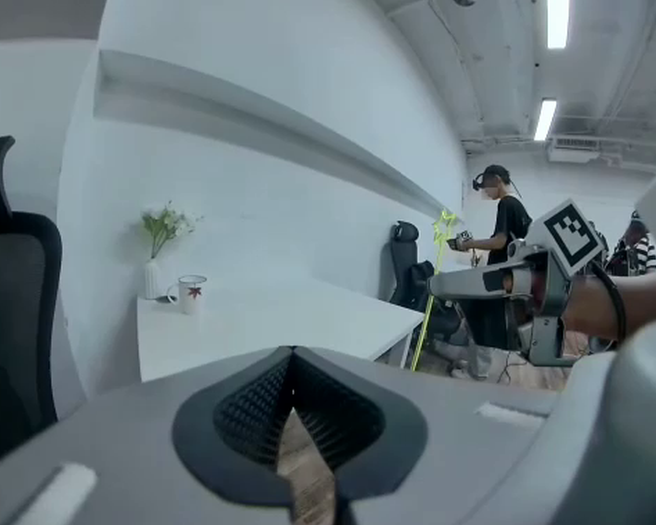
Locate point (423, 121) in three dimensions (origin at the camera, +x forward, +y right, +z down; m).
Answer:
(1.828, 1.029, -1.397)

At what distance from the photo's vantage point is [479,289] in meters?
0.198

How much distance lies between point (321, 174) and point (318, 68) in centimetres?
52.5

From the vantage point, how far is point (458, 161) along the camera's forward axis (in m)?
3.387

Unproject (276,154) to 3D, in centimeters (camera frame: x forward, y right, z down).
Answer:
(83.8, -21.8, -48.1)

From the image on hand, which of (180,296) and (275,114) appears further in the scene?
(275,114)

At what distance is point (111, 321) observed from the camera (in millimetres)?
459

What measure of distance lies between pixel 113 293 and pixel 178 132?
595 millimetres

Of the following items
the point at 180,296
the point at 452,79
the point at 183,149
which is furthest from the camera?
the point at 452,79

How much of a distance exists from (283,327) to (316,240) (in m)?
0.649

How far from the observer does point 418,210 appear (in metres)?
2.237

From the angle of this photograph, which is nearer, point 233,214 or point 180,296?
point 180,296

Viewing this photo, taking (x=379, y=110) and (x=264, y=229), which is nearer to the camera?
(x=264, y=229)

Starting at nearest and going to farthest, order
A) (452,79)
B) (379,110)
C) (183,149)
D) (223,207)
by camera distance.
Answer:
(183,149)
(223,207)
(379,110)
(452,79)

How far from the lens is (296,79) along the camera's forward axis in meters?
0.662

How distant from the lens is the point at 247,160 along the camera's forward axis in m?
0.742

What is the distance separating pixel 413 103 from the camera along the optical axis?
63.63 inches

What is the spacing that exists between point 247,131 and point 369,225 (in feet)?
3.403

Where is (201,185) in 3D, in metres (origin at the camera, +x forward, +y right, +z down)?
(0.627, -0.445, -0.275)

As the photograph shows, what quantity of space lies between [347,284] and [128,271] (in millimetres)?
1187

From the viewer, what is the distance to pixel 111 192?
1.340 feet

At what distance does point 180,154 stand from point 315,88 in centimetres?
64.0

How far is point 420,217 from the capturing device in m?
2.337
